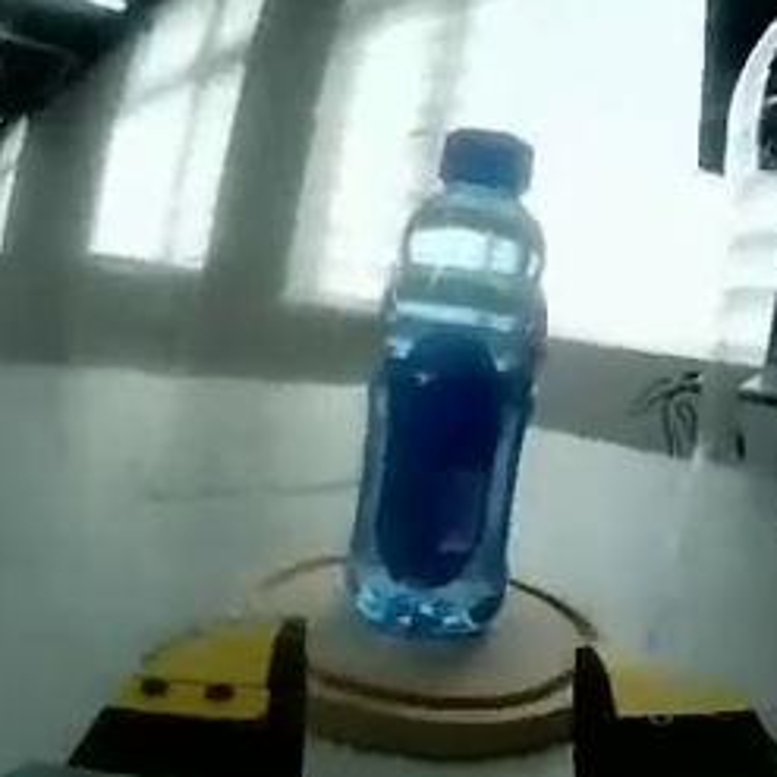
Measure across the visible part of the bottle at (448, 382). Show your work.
Real size ≈ 6.0 cm
Edges: (378, 372), (531, 395)
Apparent size = sqrt((531 - 378)^2 + (395 - 372)^2) = 155 px
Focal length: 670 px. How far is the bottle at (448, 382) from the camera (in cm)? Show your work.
Distance from the camera = focal length * real size / apparent size = 670 * 6.0 / 155 = 25.9 cm
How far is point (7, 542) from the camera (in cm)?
27.3
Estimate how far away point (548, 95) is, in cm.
175.9
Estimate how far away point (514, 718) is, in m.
0.201
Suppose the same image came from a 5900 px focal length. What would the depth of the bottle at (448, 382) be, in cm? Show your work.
Distance from the camera = focal length * real size / apparent size = 5900 * 6.0 / 155 = 228.4 cm
